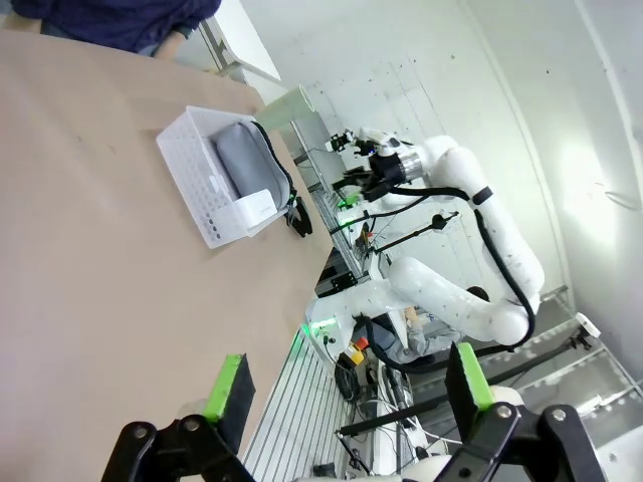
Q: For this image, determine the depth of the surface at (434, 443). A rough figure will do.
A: 57 inches
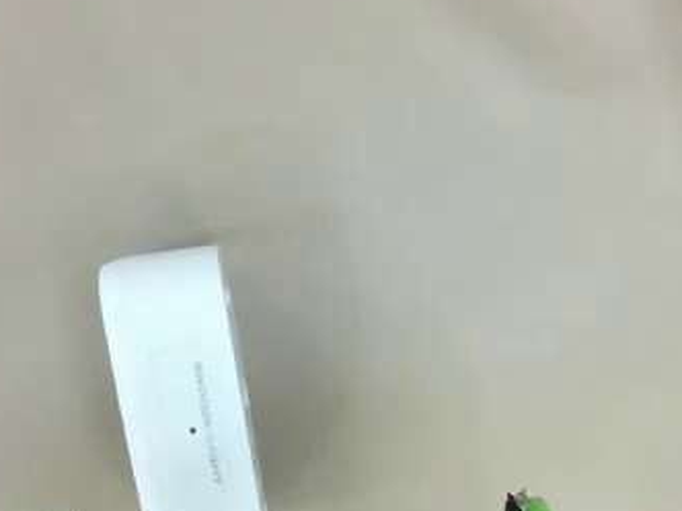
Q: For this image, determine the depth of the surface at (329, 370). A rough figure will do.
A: 14 inches
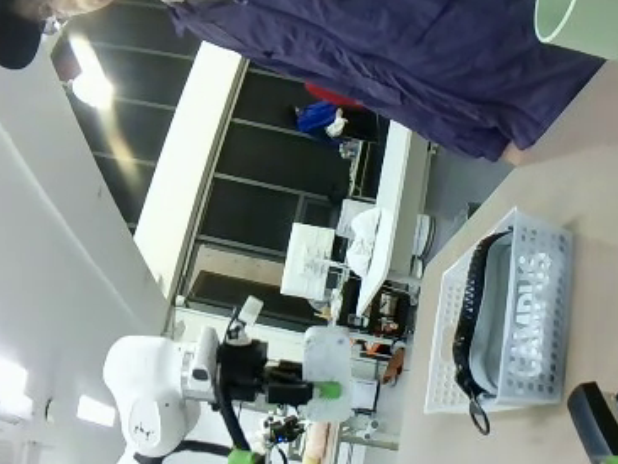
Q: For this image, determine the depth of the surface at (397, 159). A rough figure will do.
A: 86 inches
